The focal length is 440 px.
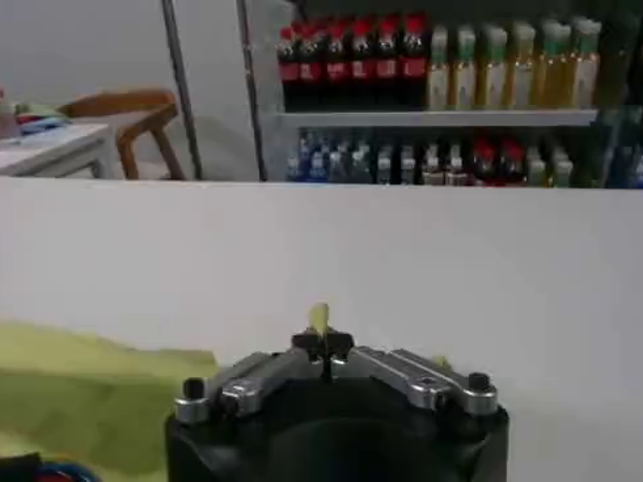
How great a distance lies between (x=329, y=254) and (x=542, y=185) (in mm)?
1024

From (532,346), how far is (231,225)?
1.162ft

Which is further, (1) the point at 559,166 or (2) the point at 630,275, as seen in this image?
(1) the point at 559,166

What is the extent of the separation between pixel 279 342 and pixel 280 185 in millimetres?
330

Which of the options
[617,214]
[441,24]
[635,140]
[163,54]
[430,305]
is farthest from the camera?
[163,54]

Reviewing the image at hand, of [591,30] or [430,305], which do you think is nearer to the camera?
[430,305]

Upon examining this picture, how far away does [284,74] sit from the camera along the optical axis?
130.0 centimetres

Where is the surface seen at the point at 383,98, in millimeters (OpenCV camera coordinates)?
(179, -414, 1277)

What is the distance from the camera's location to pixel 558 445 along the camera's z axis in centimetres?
25.1

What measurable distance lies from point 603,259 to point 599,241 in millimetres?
39

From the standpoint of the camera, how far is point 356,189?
596 mm

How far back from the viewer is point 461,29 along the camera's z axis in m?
1.200

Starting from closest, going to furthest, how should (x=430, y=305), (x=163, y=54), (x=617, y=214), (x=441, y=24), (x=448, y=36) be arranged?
(x=430, y=305)
(x=617, y=214)
(x=448, y=36)
(x=441, y=24)
(x=163, y=54)

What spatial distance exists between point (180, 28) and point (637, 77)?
168.2 centimetres

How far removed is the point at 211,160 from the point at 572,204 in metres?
1.864

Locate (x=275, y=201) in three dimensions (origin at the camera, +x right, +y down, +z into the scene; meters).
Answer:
(-0.062, -0.054, 0.588)

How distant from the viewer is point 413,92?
125.4 centimetres

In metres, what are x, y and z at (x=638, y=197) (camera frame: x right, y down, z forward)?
(0.380, -0.053, 0.525)

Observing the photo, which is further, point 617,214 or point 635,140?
point 635,140

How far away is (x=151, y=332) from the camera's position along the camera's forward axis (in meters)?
0.363

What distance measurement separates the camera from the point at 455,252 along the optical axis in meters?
0.445

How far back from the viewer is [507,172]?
1253mm

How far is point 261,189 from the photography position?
62.7cm
